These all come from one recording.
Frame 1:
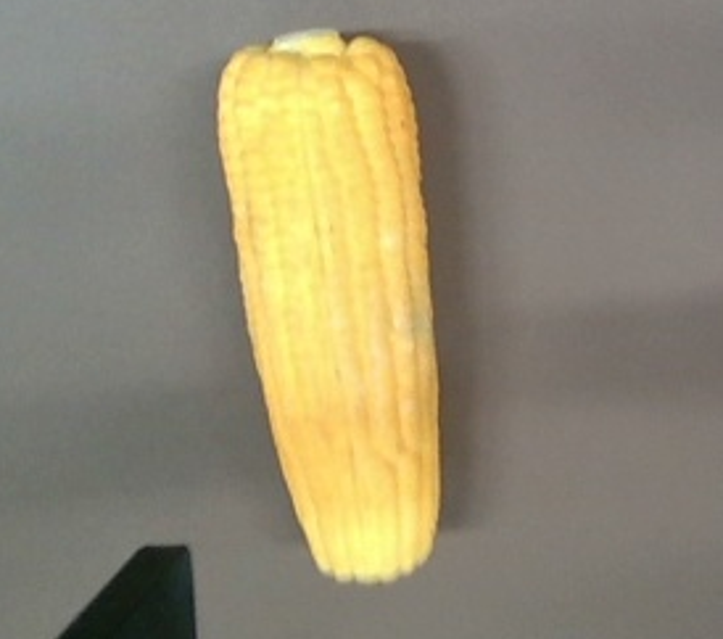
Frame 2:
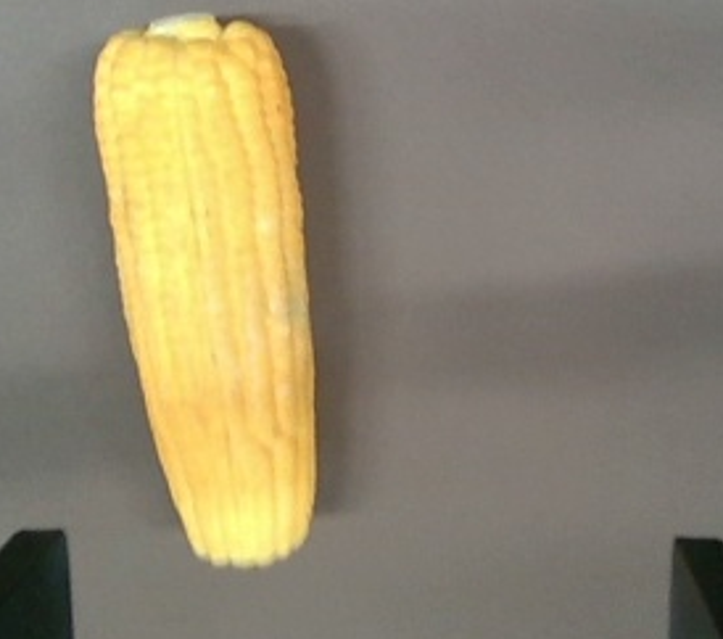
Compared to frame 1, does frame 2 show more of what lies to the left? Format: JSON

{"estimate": "no"}

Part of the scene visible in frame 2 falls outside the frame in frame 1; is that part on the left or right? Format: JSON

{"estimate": "right"}

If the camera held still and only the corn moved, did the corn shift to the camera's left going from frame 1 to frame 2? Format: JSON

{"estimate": "yes"}

